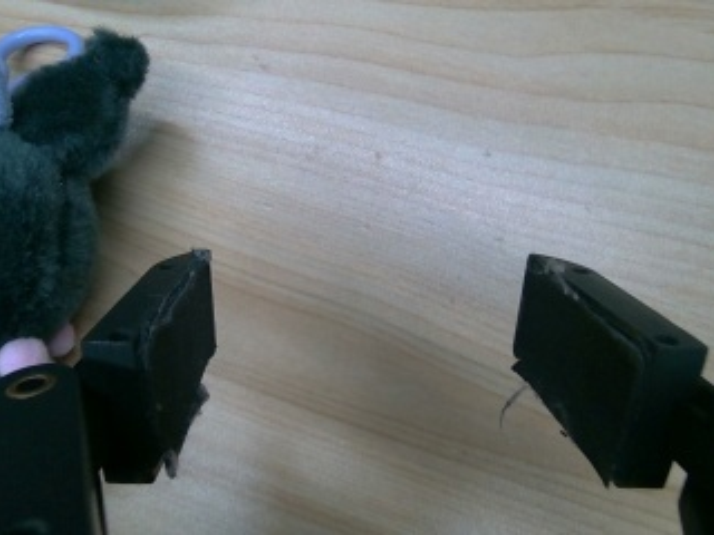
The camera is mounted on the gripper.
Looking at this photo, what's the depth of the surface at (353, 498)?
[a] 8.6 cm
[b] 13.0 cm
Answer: [b] 13.0 cm
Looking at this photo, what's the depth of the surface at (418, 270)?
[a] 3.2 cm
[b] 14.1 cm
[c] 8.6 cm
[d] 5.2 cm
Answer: [b] 14.1 cm
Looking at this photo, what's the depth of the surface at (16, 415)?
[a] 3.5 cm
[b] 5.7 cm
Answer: [b] 5.7 cm
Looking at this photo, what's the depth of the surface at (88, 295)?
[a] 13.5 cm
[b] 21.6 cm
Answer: [a] 13.5 cm
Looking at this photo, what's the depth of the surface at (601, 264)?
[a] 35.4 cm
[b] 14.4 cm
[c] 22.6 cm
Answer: [b] 14.4 cm
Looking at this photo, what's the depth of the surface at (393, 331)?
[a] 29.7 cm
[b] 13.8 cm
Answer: [b] 13.8 cm
